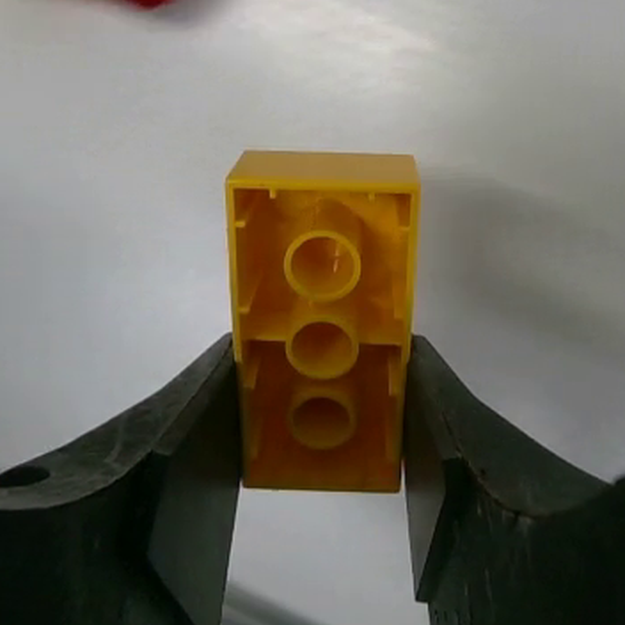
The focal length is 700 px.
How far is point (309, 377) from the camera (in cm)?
12.3
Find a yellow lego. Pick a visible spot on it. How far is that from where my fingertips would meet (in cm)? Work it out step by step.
Where the fingertips would meet: at (323, 353), depth ≈ 14.9 cm
Yellow lego: at (322, 222), depth ≈ 11.7 cm
Ahead = object depth - fingertip depth = 11.7 - 14.9 = -3.2 cm
Right of the fingertips ≈ 0.1 cm
Down from the fingertips ≈ -2.6 cm
Total distance = √(ahead² + right² + down²) = √((-3.2)² + 0.1² + (-2.6)²) = 4.1 cm
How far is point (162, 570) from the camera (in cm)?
7.9
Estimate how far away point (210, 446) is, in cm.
10.6
